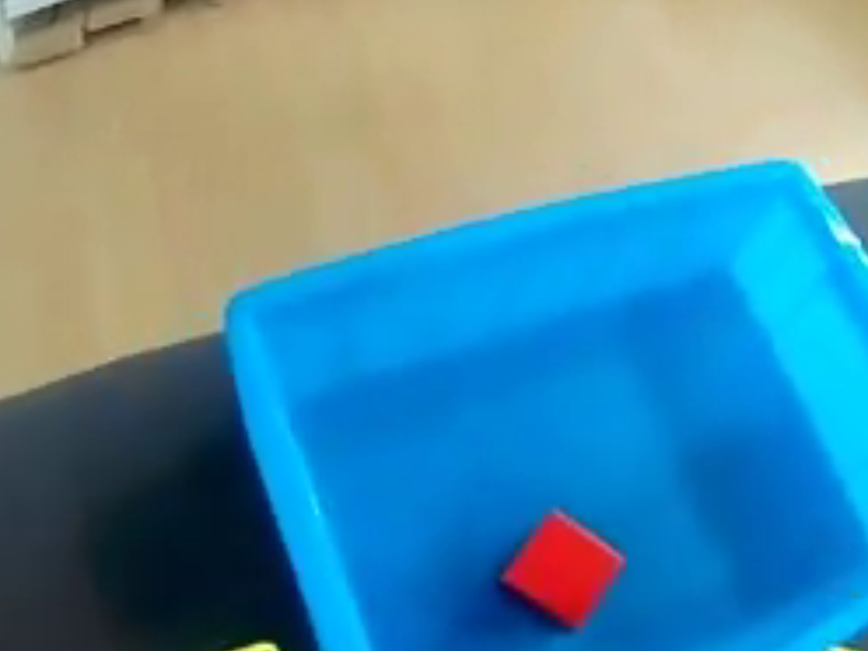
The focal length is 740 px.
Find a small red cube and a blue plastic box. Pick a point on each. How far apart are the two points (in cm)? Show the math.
Small red cube: at (565, 568), depth ≈ 23.5 cm
Blue plastic box: at (680, 365), depth ≈ 30.9 cm
Gap in the image plane ≈ 8.5 cm
Depth gap = 30.9 − 23.5 = 7.4 cm
Total distance = √(gap in the image plane² + depth gap²) = √(8.5² + 7.4²) = 11.3 cm
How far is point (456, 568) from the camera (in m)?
0.258
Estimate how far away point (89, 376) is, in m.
0.267
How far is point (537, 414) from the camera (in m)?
0.287
